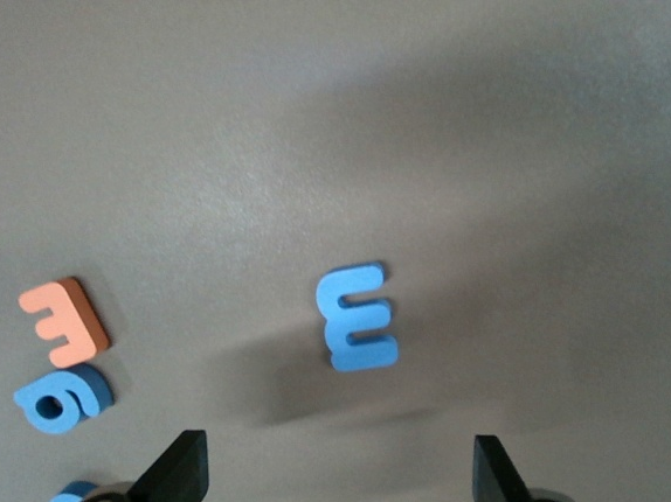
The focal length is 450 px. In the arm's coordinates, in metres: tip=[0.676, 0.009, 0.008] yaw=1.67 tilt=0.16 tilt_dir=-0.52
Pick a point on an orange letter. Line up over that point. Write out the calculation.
Orange letter: pixel (63, 319)
Where the gripper would land: (346, 436)
Error right in the image ≈ -0.104 m
Error up in the image ≈ 0.050 m
Image right, in the arm's axes = (cos(yaw), sin(yaw)) = (cos(1.67), sin(1.67)) = (-0.099, 0.995)
Image up, in the arm's axes = (-sin(yaw), cos(yaw)) = (-0.995, -0.099)
Move = error right × image right + error up × image up = -0.104 × (-0.099, 0.995) + 0.050 × (-0.995, -0.099) = (-0.039, -0.108) m
Goal = tip + move = (0.676, 0.009) + (-0.039, -0.108) = (0.637, -0.099) m
Length of the move = √((-0.039)² + (-0.108)²) = 0.115 m
Lined up to begin with (within 0.02 m)? 0.115 ≥ 0.02, so no
